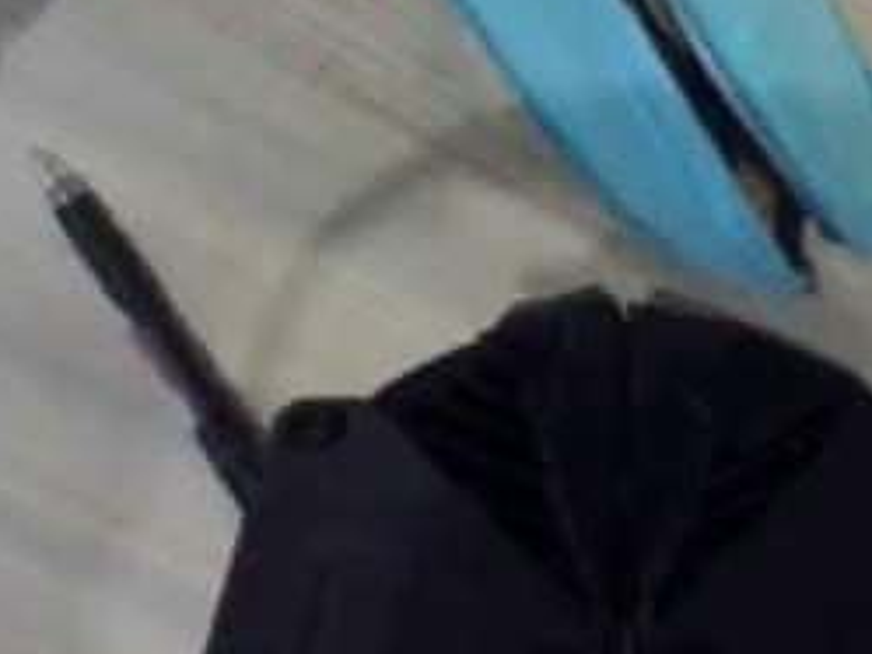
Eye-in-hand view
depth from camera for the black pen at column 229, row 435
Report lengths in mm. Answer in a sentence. The black pen at column 229, row 435 sits about 367 mm away.
